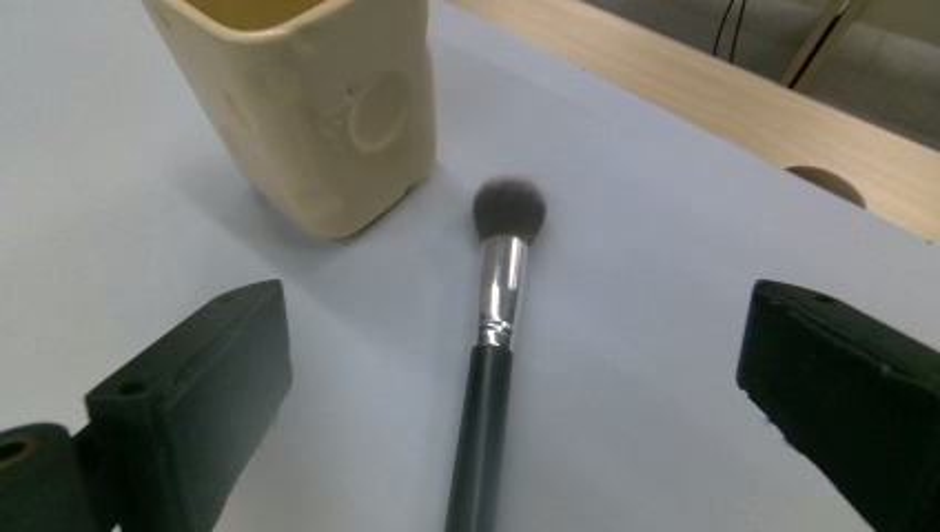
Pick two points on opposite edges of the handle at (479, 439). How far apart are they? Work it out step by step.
True size ≈ 1.5 cm
Endpoints: (459, 437), (501, 442)
Apparent size = √((501 − 459)² + (442 − 437)²) = 42 px
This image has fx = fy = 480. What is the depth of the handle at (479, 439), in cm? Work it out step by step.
Distance from the camera = focal length × true size / apparent size = 480 × 1.5 / 42 = 17.1 cm
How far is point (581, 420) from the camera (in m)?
0.186
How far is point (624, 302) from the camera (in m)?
0.213
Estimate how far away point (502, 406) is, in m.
0.175
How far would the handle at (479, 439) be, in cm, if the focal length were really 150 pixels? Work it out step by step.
Distance from the camera = focal length × true size / apparent size = 150 × 1.5 / 42 = 5.4 cm
